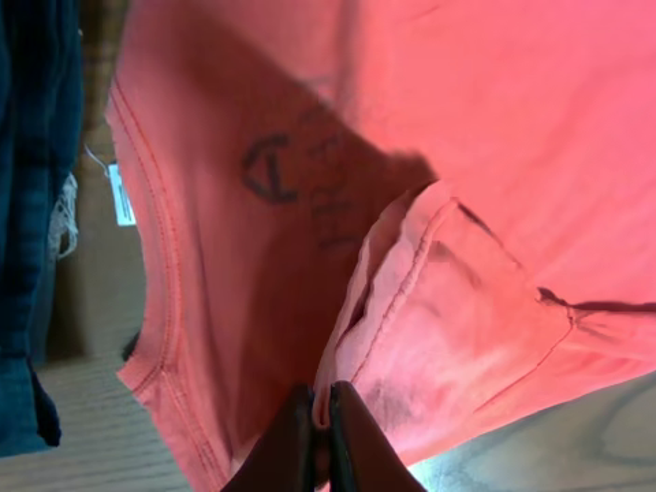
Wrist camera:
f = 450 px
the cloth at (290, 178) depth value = 24.5 cm
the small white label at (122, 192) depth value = 23.2 cm
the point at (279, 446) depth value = 6.5 cm
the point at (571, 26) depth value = 25.6 cm
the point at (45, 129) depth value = 18.4 cm
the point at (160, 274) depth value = 23.3 cm
